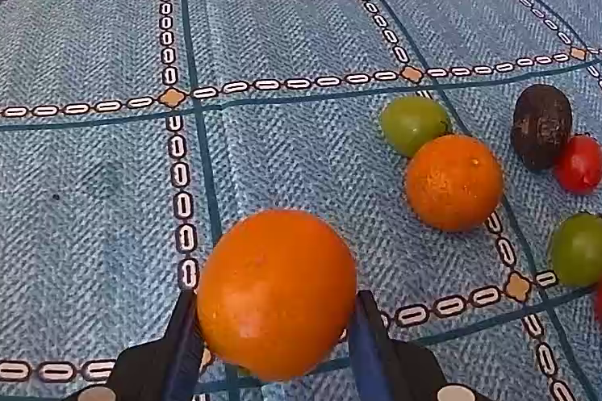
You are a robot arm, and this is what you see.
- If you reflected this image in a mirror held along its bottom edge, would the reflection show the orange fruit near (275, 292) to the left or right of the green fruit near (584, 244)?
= left
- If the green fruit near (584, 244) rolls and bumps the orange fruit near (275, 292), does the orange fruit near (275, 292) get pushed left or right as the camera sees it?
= left
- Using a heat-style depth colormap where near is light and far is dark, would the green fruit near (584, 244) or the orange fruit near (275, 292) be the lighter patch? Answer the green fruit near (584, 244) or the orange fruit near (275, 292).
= the orange fruit
